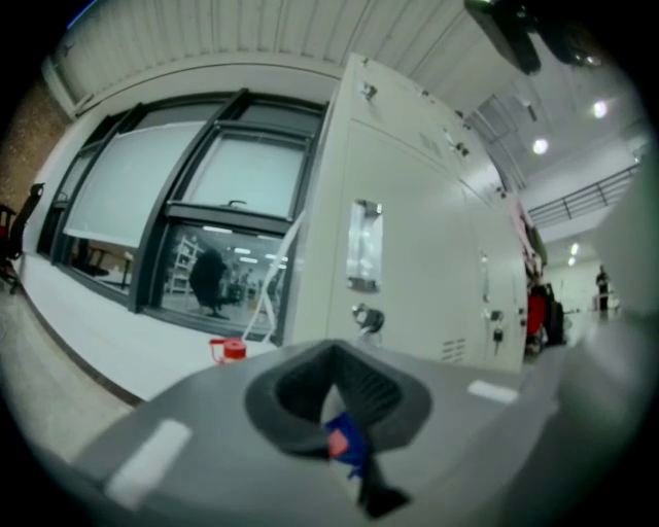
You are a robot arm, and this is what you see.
How far does the camera sit from pixel (373,179) (m)? Reply in plain English.

The photo places pixel (373,179) at a depth of 0.192 meters.

How far does the camera sit from pixel (306,248) (m)? Reply in plain English.

The photo places pixel (306,248) at a depth of 0.148 meters.

How far does the camera sit from pixel (353,359) (m)? Reply in plain English.

The photo places pixel (353,359) at a depth of 0.085 meters.

How far does the camera sit from pixel (378,240) (m)? Reply in plain English.

The photo places pixel (378,240) at a depth of 0.174 meters.

